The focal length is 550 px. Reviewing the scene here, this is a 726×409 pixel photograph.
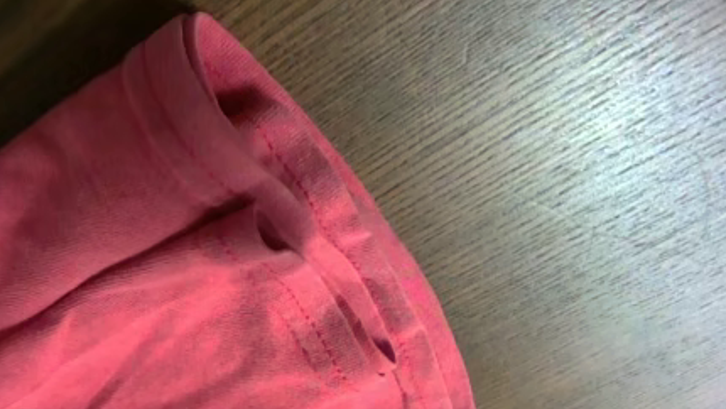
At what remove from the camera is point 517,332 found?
18.7 cm

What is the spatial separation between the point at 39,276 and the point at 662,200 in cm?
17.3

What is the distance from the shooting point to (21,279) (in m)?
0.123

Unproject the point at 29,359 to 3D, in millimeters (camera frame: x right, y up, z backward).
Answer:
(-87, -40, -130)

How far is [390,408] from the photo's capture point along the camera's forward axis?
0.177 metres

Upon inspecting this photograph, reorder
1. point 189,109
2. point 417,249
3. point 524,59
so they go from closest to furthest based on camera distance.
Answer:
point 189,109
point 524,59
point 417,249

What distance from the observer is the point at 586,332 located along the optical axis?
194 mm

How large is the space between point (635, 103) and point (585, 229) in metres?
0.038

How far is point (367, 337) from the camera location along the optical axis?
0.153 metres

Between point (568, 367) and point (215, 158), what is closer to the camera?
point (215, 158)

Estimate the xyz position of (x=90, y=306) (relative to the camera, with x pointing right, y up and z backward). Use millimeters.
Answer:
(-69, -26, -129)

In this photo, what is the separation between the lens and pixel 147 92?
0.364 ft

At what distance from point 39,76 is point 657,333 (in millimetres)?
207

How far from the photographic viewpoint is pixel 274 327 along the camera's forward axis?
0.146m

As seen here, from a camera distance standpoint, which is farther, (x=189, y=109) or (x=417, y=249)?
(x=417, y=249)

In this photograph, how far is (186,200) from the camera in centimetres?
12.2

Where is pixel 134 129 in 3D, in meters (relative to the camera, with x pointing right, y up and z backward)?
(-0.049, 0.016, -0.114)

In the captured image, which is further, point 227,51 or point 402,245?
point 402,245

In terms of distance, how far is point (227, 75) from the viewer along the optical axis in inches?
4.68

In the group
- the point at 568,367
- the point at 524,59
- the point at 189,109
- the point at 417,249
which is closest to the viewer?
the point at 189,109

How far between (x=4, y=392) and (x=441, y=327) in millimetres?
128
